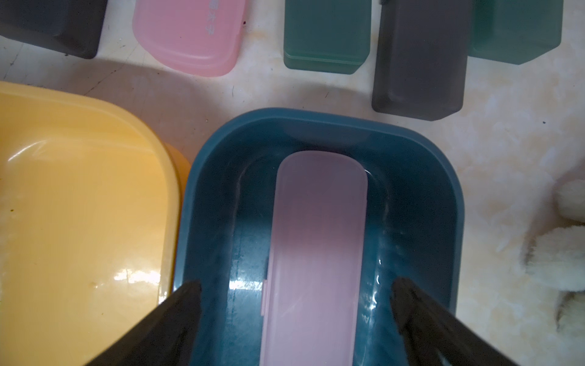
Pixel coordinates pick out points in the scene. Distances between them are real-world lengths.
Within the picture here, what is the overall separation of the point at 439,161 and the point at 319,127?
0.079m

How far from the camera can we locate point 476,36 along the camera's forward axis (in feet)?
0.630

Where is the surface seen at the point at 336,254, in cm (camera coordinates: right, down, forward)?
(3.5, 5.6, 16.8)

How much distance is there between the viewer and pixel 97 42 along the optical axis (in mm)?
165

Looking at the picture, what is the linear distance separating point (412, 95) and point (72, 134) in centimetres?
27.2

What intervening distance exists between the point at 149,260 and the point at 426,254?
21.7 cm

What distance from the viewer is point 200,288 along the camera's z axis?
0.323ft

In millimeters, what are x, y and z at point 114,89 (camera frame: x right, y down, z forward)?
(-149, -71, 171)

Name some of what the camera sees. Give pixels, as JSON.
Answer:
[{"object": "blue tub", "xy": [316, 117]}]

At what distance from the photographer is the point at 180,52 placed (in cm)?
16.1

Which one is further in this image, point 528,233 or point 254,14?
point 528,233

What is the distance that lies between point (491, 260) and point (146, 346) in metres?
0.288

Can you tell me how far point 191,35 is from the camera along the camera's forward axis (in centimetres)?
16.1

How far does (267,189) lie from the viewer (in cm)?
17.7

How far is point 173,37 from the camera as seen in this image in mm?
160

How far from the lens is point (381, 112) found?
194mm

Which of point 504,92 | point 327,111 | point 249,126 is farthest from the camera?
point 504,92

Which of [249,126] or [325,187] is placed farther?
[325,187]
